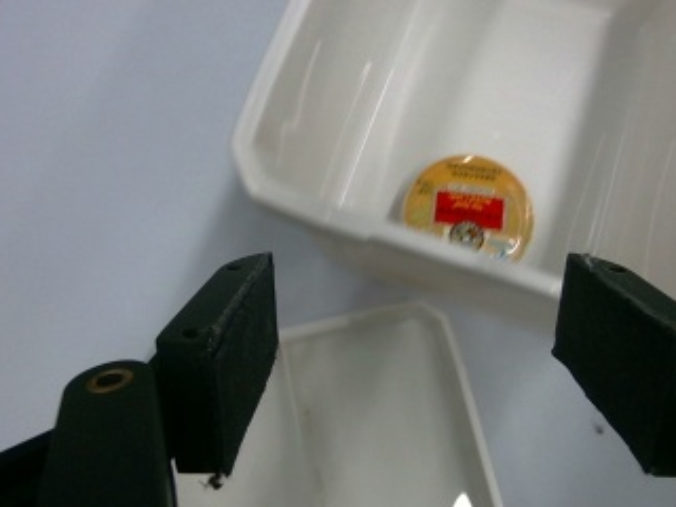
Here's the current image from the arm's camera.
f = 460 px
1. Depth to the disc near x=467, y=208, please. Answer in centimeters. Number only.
23.9
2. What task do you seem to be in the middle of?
I seem to be picking or placing an item between two white bins.
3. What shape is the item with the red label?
Round, like a disc
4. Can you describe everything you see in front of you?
Two white plastic bins sit on a pale, bluish-white surface. The upper one holds a round gold or yellow item with a red label, while the visible part of the lower one looks empty. The black jaws of my gripper are open at the left and right of the view.
